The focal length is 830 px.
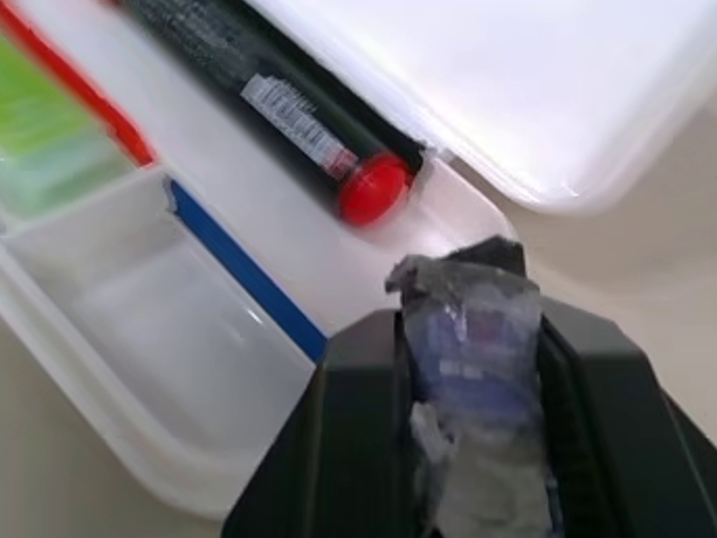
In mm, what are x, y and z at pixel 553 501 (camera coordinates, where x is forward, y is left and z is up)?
(70, -17, -20)

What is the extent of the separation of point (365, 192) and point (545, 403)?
9.5 cm

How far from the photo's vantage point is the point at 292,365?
0.521 ft

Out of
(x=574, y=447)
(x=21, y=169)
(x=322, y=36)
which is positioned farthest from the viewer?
(x=322, y=36)

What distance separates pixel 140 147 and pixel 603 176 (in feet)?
0.302

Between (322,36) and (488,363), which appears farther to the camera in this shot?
(322,36)

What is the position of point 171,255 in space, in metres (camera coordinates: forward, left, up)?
(0.167, 0.037, 0.003)

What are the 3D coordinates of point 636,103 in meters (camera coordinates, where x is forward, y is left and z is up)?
(0.159, -0.055, 0.032)

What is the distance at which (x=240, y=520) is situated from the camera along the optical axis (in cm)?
6.5

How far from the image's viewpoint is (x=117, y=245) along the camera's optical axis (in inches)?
6.36

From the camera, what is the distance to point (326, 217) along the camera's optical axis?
180mm

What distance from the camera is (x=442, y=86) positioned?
0.589ft

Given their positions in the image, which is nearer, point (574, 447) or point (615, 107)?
point (574, 447)

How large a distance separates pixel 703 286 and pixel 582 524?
0.466ft

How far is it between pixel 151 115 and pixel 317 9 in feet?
0.152

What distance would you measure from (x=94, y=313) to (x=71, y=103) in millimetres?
44

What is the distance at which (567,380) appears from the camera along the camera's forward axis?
0.238 ft

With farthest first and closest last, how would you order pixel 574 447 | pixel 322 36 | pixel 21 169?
pixel 322 36, pixel 21 169, pixel 574 447

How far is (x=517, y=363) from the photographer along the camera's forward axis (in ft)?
0.267

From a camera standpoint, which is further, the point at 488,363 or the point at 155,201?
the point at 155,201

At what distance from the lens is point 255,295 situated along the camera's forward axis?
16.1 centimetres

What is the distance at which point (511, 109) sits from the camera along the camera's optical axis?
17.2cm
